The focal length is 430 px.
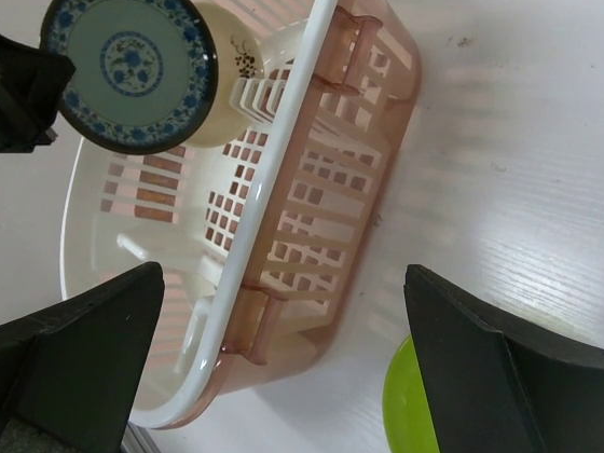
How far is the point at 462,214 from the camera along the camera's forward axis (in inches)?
13.30

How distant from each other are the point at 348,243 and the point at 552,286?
15.2 centimetres

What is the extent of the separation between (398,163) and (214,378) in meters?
0.240

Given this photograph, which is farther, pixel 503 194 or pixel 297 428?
pixel 297 428

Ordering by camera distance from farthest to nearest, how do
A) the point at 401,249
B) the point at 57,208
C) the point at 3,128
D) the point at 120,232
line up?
the point at 57,208 → the point at 120,232 → the point at 401,249 → the point at 3,128

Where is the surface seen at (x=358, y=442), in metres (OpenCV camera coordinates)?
(0.048, 0.184, 0.362)

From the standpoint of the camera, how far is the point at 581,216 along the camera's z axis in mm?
283

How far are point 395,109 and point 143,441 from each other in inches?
20.88

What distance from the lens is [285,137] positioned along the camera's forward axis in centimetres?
25.2

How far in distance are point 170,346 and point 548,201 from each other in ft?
1.168

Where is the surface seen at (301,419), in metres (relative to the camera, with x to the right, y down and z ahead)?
(-0.001, 0.184, 0.406)

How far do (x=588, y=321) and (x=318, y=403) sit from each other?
234mm

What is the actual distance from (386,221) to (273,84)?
0.196m

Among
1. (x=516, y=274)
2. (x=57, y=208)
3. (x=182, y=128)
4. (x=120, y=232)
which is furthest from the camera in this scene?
(x=57, y=208)

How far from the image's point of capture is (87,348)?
0.098m

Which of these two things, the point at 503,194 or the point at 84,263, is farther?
the point at 84,263

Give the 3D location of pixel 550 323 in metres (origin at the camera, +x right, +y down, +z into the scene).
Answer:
(0.167, 0.065, 0.284)

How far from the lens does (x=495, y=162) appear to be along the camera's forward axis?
0.327 metres

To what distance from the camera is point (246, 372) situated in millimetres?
298

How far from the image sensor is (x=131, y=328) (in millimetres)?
122

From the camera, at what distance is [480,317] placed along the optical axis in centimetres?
9.4

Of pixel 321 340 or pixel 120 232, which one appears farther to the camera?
pixel 120 232

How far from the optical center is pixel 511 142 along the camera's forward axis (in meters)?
0.321
